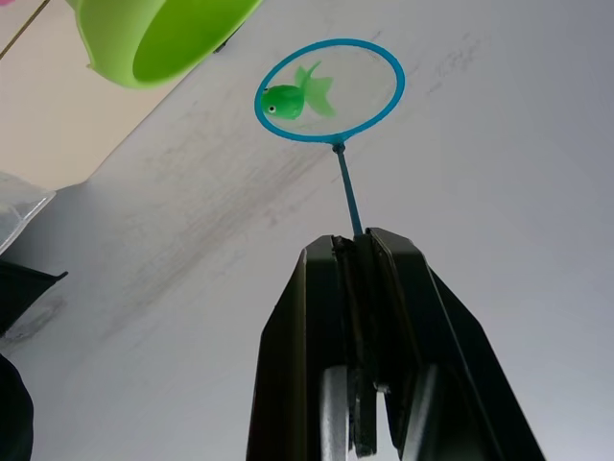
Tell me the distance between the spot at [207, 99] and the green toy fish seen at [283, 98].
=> About 46.8 centimeters.
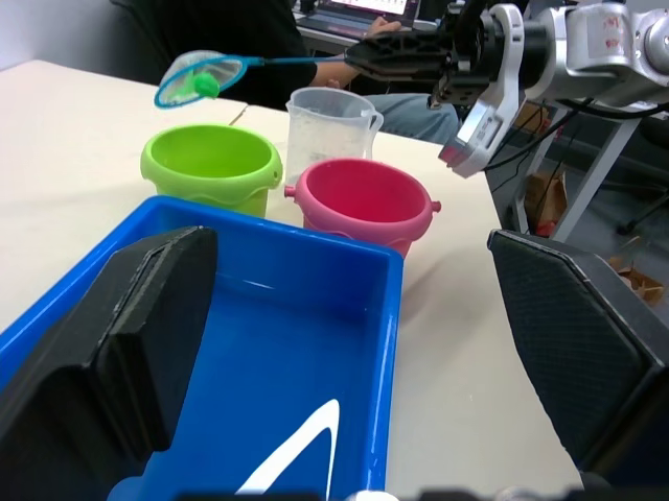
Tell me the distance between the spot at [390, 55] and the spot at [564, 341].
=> About 29.5 centimeters.
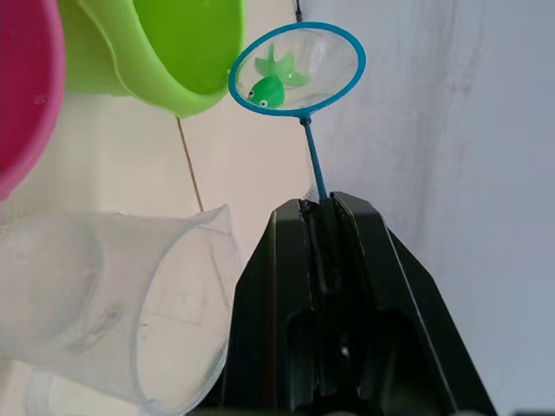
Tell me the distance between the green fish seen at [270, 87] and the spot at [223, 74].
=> About 2.9 centimeters.
